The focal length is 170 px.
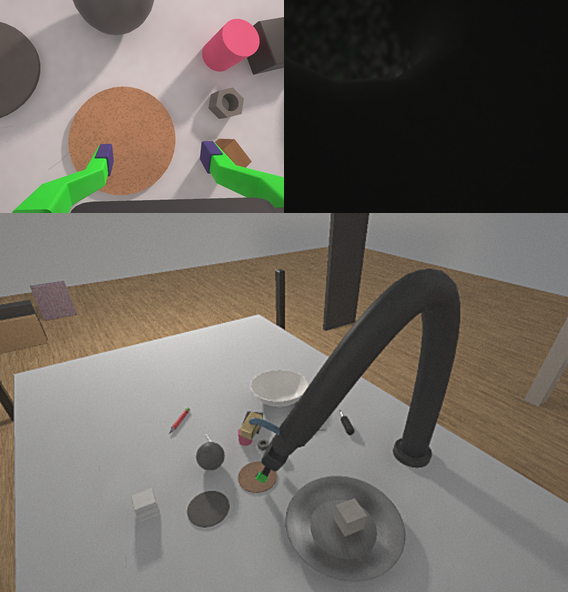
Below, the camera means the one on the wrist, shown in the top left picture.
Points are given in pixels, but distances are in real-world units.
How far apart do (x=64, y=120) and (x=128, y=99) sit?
0.06 m

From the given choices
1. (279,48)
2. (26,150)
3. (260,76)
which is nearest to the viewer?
(26,150)

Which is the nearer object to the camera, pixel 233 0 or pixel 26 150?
pixel 26 150

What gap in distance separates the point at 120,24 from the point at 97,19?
0.02 meters

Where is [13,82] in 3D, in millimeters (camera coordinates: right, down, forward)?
(-106, -20, 137)

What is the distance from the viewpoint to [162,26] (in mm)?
171

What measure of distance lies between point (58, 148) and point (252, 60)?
0.673ft

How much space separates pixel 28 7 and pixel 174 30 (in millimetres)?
140

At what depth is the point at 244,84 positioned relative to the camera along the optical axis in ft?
0.57

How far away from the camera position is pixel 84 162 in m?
0.13

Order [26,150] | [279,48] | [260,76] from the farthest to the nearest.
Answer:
[260,76] → [279,48] → [26,150]

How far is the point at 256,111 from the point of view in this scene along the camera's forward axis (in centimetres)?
17.0

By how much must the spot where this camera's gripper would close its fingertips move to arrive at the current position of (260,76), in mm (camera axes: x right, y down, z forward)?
(116, -66, 53)

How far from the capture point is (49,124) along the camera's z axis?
0.457ft

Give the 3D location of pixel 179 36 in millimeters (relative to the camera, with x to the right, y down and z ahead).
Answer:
(38, -72, 172)

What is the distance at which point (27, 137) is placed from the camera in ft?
0.44

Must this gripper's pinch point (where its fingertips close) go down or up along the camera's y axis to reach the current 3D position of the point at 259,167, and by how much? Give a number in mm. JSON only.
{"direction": "down", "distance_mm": 25}

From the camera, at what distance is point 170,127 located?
5.90 inches

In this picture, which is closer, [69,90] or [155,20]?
[69,90]

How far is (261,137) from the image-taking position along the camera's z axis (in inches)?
6.53

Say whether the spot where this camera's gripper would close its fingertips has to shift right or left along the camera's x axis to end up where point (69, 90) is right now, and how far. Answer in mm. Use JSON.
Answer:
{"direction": "left", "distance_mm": 75}

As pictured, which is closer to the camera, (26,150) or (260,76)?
(26,150)

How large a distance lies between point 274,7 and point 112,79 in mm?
211

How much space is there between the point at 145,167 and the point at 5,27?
0.17 m

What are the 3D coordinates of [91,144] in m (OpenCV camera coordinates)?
(-0.042, 0.031, 0.137)

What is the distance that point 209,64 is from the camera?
0.17 meters

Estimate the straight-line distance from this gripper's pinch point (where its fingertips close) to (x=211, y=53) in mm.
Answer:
105
